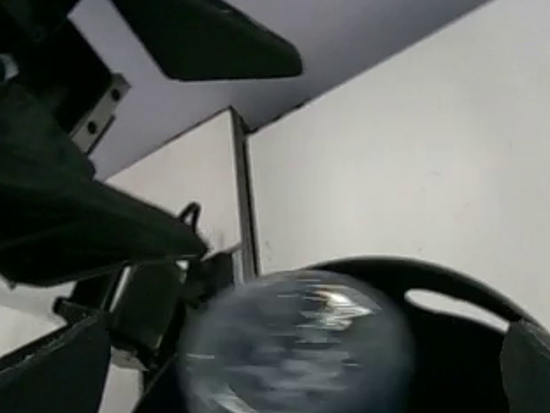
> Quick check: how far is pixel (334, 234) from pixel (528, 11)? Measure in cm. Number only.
26.9
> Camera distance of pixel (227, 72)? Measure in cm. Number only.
29.4
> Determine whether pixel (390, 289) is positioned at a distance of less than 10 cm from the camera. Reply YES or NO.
NO
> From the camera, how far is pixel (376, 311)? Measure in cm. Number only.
22.3
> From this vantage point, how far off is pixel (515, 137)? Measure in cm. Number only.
55.2
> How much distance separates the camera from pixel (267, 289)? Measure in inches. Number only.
9.2
